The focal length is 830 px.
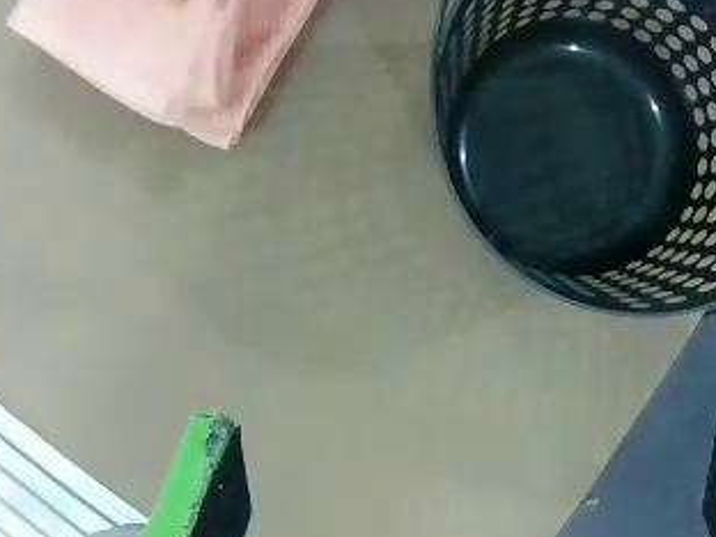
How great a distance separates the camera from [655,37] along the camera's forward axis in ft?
1.924

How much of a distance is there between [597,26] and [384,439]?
14.34 inches

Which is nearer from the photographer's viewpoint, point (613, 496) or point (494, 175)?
point (494, 175)

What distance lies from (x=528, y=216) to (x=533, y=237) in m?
0.017

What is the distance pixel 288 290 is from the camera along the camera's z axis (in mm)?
650

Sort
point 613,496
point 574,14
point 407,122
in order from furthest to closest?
point 613,496 > point 407,122 > point 574,14

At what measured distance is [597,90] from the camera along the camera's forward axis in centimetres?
64.0

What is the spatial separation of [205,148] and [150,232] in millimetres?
80

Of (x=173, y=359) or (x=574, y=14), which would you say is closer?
(x=574, y=14)

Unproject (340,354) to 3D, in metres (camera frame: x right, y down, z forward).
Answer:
(-0.014, 0.067, 0.650)

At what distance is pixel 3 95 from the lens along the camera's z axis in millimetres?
650

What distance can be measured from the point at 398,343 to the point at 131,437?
0.229 m

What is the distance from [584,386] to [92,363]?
0.396 m

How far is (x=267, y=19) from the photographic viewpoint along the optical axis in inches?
23.99

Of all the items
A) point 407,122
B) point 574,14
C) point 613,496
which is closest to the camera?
point 574,14

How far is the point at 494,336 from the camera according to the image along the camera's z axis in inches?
25.55

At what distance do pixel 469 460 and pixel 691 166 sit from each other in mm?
292

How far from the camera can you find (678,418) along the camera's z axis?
1.558 metres

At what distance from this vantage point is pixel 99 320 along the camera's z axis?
651 mm

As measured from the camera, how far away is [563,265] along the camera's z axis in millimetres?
643

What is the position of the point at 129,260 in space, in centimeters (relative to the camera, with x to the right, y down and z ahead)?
(-18.3, -0.5, 65.0)

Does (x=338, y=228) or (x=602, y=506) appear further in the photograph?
(x=602, y=506)

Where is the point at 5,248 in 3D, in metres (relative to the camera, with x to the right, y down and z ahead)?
(-0.293, -0.013, 0.651)
